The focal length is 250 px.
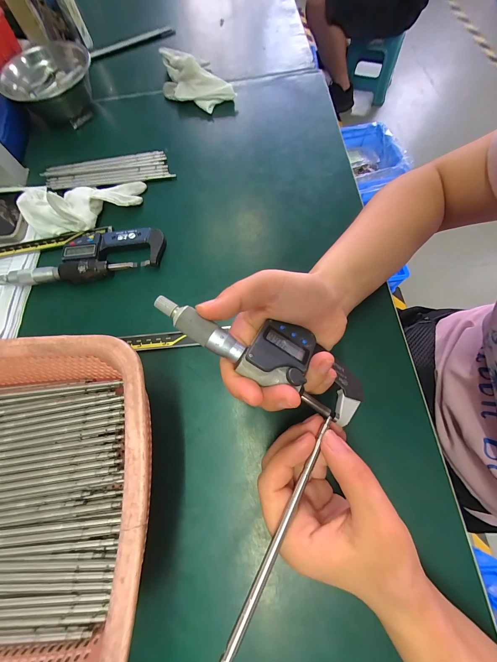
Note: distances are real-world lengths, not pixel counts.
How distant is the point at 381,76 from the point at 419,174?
1.587 meters

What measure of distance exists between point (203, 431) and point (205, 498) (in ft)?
0.177

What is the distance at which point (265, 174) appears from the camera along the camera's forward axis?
0.324 metres

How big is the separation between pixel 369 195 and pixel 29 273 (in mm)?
952

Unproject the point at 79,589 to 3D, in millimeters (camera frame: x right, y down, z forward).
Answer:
(-122, 187, 183)

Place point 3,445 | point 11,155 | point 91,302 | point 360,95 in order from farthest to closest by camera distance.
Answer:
1. point 360,95
2. point 11,155
3. point 91,302
4. point 3,445

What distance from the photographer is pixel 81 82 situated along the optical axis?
338 mm

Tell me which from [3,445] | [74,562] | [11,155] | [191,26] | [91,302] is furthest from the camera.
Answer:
[191,26]

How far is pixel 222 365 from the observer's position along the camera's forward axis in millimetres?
180

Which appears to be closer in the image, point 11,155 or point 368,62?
point 11,155

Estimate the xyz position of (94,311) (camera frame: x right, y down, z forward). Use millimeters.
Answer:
(-170, -22, 279)

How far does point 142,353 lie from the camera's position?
10.08 inches

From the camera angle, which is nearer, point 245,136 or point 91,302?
point 91,302

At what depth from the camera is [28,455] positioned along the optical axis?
0.707 ft

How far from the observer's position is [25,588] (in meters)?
0.184

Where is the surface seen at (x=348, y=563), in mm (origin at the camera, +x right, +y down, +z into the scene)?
(54, 126, 137)

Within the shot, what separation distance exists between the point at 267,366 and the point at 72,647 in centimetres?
22.8

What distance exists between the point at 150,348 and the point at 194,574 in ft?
0.624

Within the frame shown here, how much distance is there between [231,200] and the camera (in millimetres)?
315

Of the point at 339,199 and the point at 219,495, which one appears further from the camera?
the point at 339,199

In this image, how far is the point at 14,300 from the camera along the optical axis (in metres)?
0.281

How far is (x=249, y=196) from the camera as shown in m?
0.319

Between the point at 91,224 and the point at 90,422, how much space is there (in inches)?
8.88
